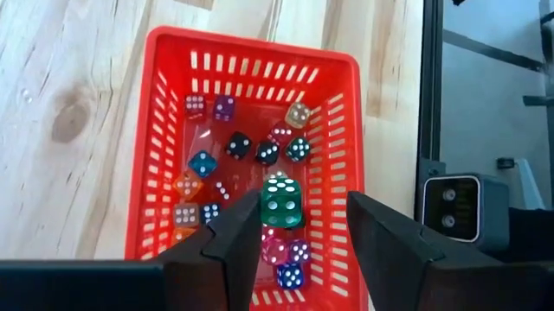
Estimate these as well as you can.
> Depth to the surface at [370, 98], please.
230 millimetres, roughly.
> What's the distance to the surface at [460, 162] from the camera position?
The surface at [460, 162] sits about 1319 millimetres away.
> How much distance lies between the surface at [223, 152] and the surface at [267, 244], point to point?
Somewhere around 66 millimetres.
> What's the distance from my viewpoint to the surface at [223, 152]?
Roughly 186 millimetres.
